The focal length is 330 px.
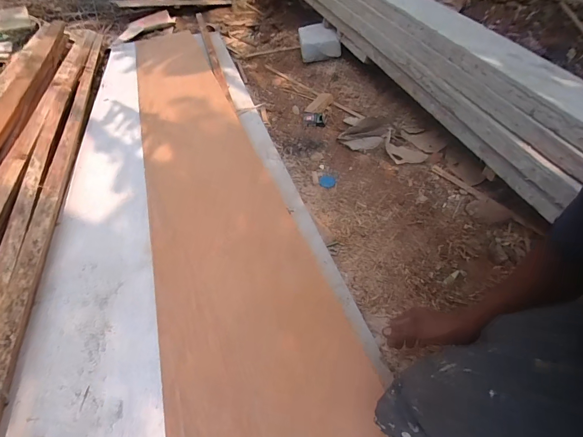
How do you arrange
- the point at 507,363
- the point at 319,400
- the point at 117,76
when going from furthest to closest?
the point at 117,76, the point at 319,400, the point at 507,363

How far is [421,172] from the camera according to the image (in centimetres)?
119.2

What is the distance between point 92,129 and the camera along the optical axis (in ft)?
4.248

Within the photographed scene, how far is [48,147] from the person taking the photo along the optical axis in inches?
41.79

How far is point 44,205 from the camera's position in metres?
0.880

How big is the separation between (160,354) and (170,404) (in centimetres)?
10.2

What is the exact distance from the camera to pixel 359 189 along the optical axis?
1142 mm

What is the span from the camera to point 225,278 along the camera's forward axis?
71.0 centimetres

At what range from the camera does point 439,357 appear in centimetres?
36.6

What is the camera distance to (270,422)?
1.635 feet

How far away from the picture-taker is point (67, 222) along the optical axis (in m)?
0.918

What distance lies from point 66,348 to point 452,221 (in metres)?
1.027

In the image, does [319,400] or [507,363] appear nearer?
[507,363]

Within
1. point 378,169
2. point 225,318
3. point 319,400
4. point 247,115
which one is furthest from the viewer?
point 247,115

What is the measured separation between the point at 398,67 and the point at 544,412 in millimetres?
1243

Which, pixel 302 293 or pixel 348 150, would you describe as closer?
pixel 302 293

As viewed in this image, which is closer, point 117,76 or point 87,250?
point 87,250

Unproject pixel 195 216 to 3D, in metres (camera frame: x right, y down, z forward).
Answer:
(-0.258, -0.004, 0.902)

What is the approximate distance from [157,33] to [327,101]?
4.870 feet

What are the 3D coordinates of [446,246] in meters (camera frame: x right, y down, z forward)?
(0.441, 0.079, 0.954)

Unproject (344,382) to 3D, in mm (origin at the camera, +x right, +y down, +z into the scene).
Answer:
(88, 272, 555)

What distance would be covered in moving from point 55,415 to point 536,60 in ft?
5.182

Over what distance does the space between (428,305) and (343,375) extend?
0.362 meters
